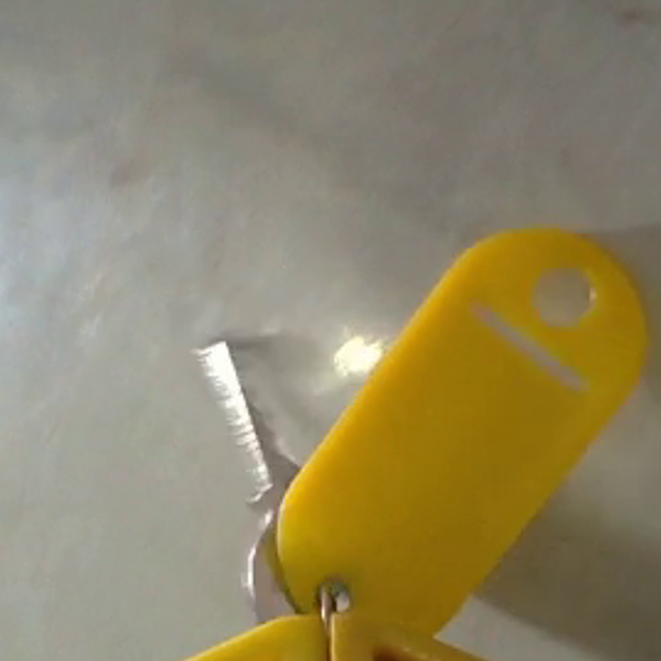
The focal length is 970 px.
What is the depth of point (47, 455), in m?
0.147
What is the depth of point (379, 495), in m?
0.096
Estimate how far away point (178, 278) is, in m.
0.128
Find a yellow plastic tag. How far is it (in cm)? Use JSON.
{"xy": [524, 350], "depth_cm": 9.3}
